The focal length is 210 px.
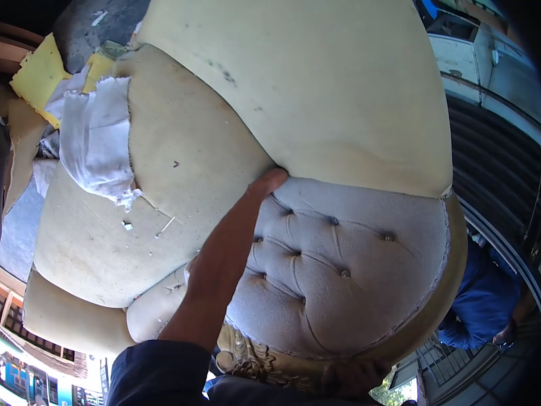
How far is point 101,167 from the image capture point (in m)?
0.321

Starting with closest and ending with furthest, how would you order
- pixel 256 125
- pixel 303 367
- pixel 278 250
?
1. pixel 303 367
2. pixel 256 125
3. pixel 278 250

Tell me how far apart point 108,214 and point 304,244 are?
464 millimetres

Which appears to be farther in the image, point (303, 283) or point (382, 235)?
point (303, 283)

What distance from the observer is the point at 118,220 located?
39.8cm

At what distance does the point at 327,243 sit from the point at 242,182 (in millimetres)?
239

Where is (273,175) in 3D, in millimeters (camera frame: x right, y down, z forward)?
(8, -61, 456)

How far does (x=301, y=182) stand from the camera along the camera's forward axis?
0.466 metres

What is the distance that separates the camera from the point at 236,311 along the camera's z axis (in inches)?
16.57

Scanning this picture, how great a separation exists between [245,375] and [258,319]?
16.3 cm

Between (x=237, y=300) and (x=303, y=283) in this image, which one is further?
(x=237, y=300)

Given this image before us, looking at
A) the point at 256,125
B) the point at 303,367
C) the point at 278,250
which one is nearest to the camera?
the point at 303,367

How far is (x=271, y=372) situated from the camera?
0.332 meters

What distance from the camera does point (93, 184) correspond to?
0.320 meters

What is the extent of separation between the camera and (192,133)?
1.246 feet

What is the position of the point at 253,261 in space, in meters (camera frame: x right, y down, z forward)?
(-0.040, 0.139, 0.482)

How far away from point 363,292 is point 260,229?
31.3 centimetres

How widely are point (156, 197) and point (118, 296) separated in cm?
50.0

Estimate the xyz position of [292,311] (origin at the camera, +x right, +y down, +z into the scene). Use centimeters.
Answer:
(4.7, 20.5, 35.5)

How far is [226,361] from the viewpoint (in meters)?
0.401

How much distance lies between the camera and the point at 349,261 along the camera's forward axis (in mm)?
344

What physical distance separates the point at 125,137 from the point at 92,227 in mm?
263
